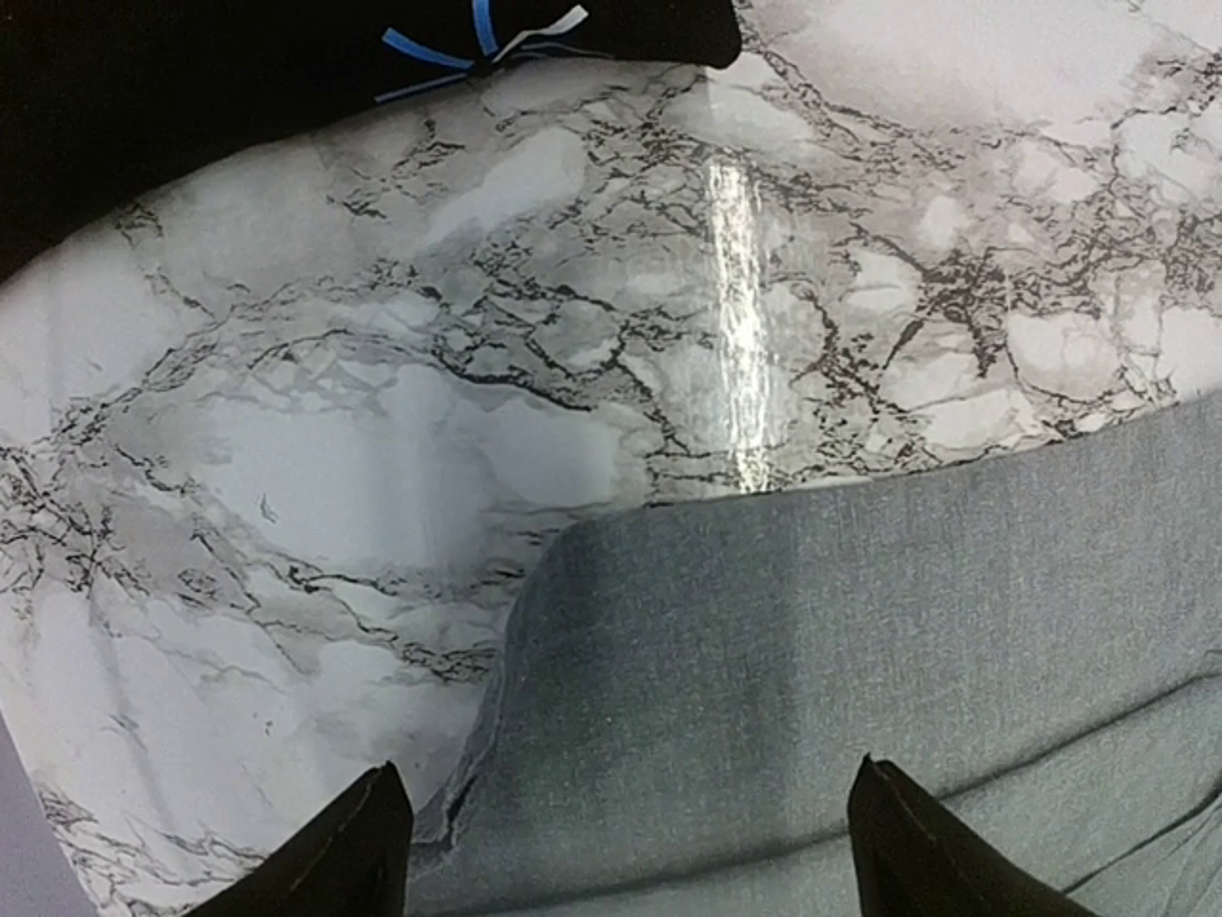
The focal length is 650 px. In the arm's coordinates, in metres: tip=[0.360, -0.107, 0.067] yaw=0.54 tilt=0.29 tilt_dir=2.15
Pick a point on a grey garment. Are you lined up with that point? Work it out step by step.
Grey garment: at (711, 658)
Where the gripper would land: (632, 656)
Error right in the picture ≈ 0.019 m
Error up in the picture ≈ -0.001 m
Picture right, in the arm's axes = (cos(yaw), sin(yaw)) = (cos(0.54), sin(0.54)) = (0.858, 0.514)
Picture up, in the arm's axes = (-sin(yaw), cos(yaw)) = (-0.514, 0.858)
Move = error right × picture right + error up × picture up = 0.019 × (0.858, 0.514) + (-0.001) × (-0.514, 0.858) = (0.017, 0.009) m
Target = tip + move = (0.360, -0.107) + (0.017, 0.009) = (0.377, -0.098) m
Length of the move = √(0.017² + 0.009²) = 0.019 m
Lined up (within 0.02 m)? 0.019 < 0.02, so yes
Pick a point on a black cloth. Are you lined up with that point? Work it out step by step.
Black cloth: at (128, 94)
Where the gripper would land: (632, 656)
Error right in the picture ≈ -0.123 m
Error up in the picture ≈ 0.146 m
Picture right, in the arm's axes = (cos(yaw), sin(yaw)) = (cos(0.54), sin(0.54)) = (0.858, 0.514)
Picture up, in the arm's axes = (-sin(yaw), cos(yaw)) = (-0.514, 0.858)
Move = error right × picture right + error up × picture up = -0.123 × (0.858, 0.514) + 0.146 × (-0.514, 0.858) = (-0.181, 0.062) m
Target = tip + move = (0.360, -0.107) + (-0.181, 0.062) = (0.179, -0.045) m
Length of the move = √((-0.181)² + 0.062²) = 0.191 m
Lined up (within 0.02 m)? 0.191 ≥ 0.02, so no
